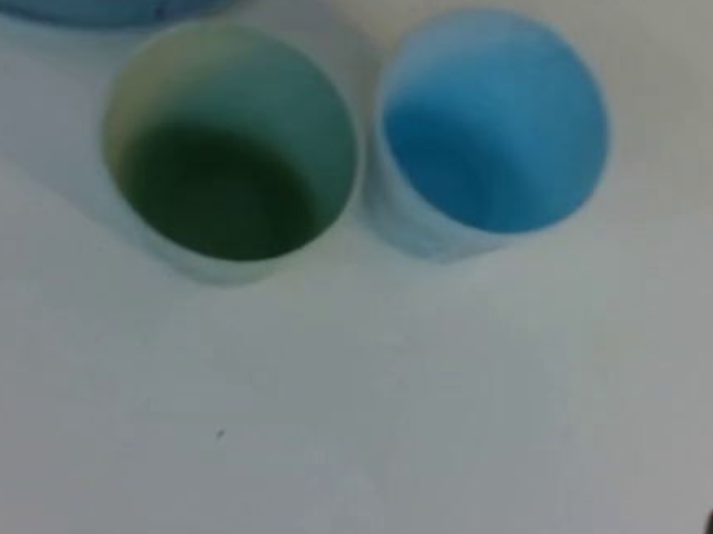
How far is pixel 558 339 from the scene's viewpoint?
1.317 feet

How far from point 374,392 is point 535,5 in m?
0.184

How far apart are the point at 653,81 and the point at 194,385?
237 mm

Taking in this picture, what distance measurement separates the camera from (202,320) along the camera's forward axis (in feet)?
1.239

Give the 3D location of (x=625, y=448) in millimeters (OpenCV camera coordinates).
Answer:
(108, 73, 396)

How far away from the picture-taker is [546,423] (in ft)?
1.288

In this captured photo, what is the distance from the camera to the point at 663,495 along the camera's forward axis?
1.294 feet

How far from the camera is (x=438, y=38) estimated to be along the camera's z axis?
32.5 cm

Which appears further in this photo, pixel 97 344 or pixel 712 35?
pixel 712 35

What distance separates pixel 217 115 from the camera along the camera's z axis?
354 mm

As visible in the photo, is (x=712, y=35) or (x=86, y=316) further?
(x=712, y=35)

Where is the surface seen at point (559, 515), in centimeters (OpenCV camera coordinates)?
(8.0, 9.8, 38.5)

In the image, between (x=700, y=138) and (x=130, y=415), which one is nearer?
(x=130, y=415)

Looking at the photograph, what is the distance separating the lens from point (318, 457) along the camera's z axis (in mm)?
374

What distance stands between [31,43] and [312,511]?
207mm

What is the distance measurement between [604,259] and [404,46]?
5.69 inches

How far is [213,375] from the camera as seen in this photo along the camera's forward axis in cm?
37.4

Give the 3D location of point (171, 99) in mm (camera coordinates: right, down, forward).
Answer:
(-61, -55, 335)

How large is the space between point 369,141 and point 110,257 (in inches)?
4.49

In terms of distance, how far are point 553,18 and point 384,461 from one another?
20.5 cm

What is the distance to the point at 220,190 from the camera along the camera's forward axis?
37.7cm
